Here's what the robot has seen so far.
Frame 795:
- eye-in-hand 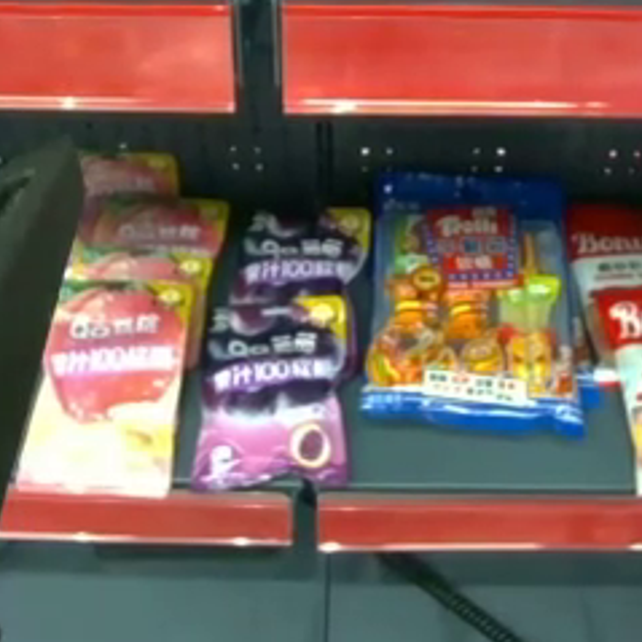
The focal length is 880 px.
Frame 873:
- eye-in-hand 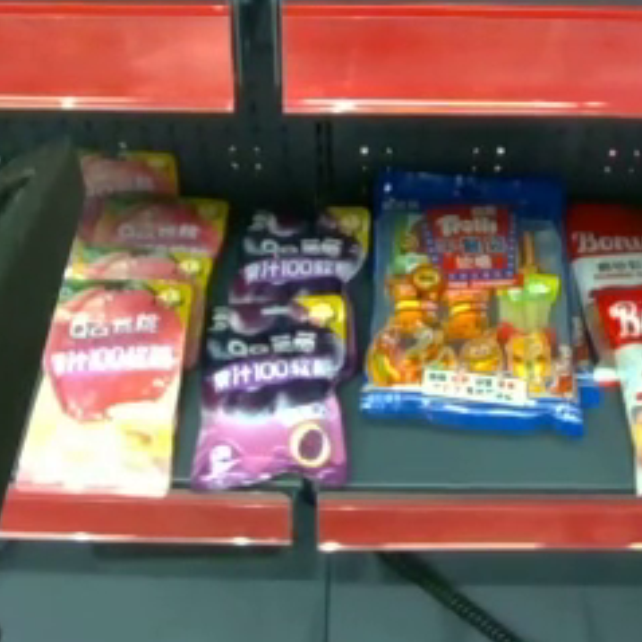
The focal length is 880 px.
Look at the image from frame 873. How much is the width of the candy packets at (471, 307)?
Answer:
5.8 inches.
